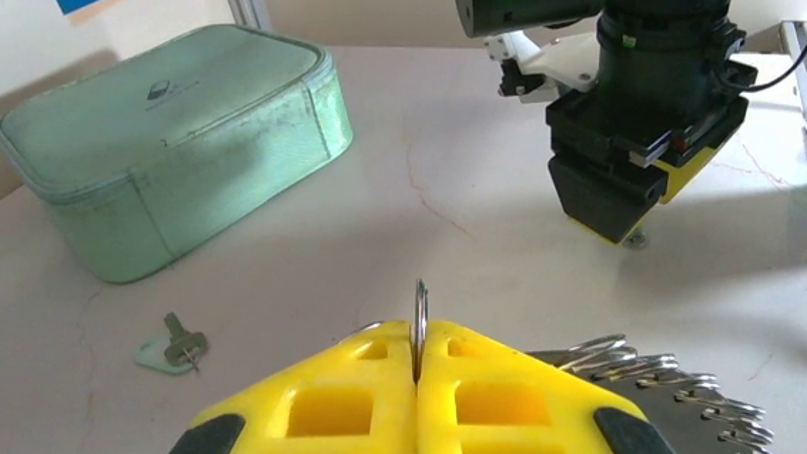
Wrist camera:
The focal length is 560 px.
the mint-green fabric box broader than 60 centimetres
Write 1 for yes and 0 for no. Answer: 0
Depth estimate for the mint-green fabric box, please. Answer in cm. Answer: 40.0
